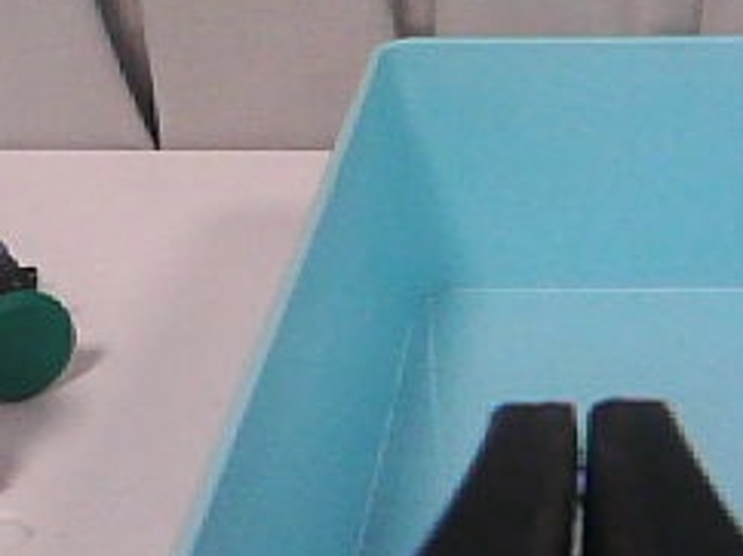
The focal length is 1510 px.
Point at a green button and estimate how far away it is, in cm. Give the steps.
Pixel: (16, 342)
Opposite edges: (16, 290), (16, 397)
Size in the image = 397 − 290 = 107 px
Real size ≈ 3.7 cm
Distance = focal length × real size ÷ size in the image = 1510 × 3.7 ÷ 107 = 52.2 cm
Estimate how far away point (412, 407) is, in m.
0.508
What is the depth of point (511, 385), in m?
0.518
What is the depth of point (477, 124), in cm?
54.2
